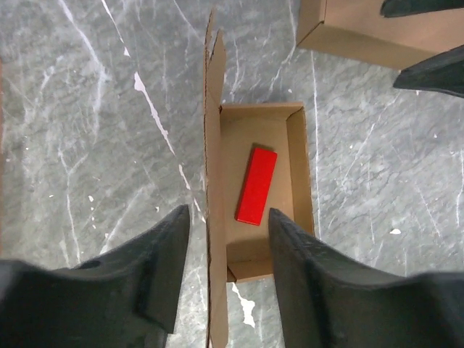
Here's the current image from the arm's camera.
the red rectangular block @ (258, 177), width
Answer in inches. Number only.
1.2

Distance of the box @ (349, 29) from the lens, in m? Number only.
0.300

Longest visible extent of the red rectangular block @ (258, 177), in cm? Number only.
8.6

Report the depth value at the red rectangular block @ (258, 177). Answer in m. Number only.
0.326

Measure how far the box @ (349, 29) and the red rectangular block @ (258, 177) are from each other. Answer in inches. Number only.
7.3

